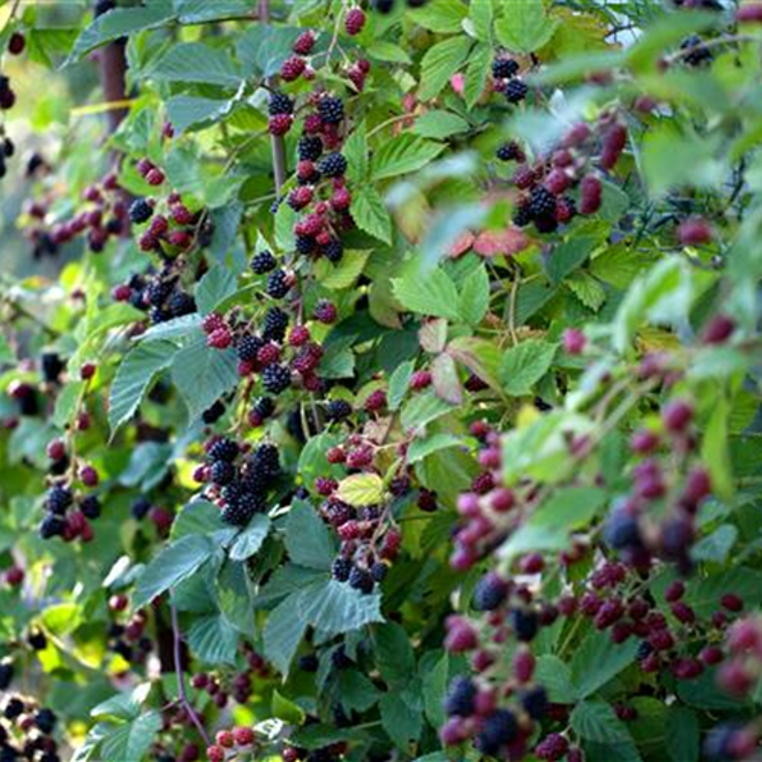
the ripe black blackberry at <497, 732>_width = 0.02 m
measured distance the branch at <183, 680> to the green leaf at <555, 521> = 0.79 m
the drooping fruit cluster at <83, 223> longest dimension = 0.10 m
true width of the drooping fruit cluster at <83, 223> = 0.06 m
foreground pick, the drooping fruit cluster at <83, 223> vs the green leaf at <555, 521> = the green leaf
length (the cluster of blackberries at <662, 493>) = 0.09 m
